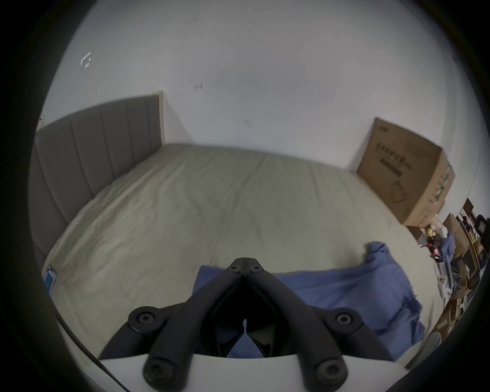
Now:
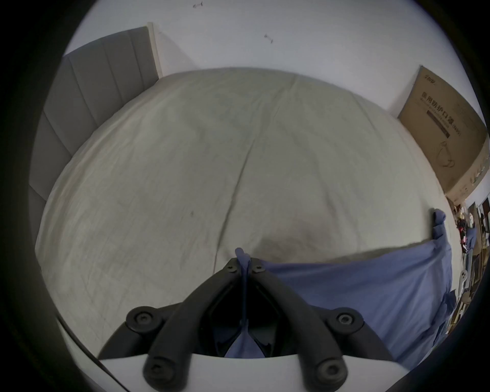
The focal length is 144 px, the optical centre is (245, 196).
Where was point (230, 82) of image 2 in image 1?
[217, 166]
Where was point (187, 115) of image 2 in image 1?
[190, 195]
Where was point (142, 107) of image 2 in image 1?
[155, 175]
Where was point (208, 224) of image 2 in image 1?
[206, 257]
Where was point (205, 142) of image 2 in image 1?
[203, 216]
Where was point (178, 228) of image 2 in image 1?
[191, 258]
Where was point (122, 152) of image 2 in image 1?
[149, 212]
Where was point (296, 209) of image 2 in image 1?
[247, 252]
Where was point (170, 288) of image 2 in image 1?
[187, 284]
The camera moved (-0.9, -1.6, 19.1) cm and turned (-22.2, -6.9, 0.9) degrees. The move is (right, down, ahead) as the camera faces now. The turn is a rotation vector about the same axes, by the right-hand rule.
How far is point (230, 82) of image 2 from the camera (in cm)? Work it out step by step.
Same point in image 1: (217, 166)
Lens distortion: too large to triangulate
Estimated depth ~ 36.0 cm
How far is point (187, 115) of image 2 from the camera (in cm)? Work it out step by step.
Same point in image 1: (190, 195)
Lens distortion: too large to triangulate
Estimated depth ~ 24.7 cm
